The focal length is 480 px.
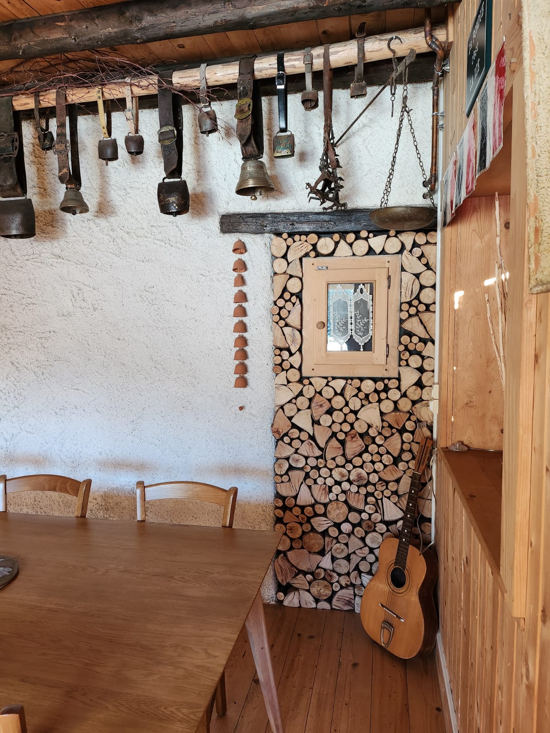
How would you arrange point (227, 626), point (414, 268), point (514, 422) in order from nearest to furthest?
point (514, 422) → point (227, 626) → point (414, 268)

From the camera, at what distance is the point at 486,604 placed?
1295 mm

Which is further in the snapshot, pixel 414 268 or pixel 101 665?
pixel 414 268

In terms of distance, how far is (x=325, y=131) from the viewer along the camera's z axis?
86.7 inches

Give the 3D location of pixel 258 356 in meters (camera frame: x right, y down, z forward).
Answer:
(-0.09, -0.06, 2.70)

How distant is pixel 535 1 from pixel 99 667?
5.01 feet

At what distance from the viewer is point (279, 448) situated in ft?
8.73

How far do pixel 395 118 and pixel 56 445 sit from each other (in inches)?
108

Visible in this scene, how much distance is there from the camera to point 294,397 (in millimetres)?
2641

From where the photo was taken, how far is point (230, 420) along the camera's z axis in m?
2.77

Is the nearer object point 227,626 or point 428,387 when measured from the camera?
point 227,626

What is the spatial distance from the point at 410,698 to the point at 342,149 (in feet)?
8.62

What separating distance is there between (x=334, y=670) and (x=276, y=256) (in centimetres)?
206

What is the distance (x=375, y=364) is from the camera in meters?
2.54

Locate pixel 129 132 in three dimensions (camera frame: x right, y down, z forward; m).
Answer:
(-0.80, -1.28, 2.60)

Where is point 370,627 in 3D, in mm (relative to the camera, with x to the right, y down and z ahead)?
(470, 1285, 2346)

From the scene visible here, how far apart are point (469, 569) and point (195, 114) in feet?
8.43

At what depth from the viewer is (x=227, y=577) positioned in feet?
4.92

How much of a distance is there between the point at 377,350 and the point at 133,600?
5.50ft

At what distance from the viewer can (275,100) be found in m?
2.58

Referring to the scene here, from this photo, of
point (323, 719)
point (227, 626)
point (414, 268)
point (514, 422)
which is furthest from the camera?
point (414, 268)

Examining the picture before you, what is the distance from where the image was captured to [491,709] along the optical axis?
120 cm

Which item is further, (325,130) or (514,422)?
(325,130)
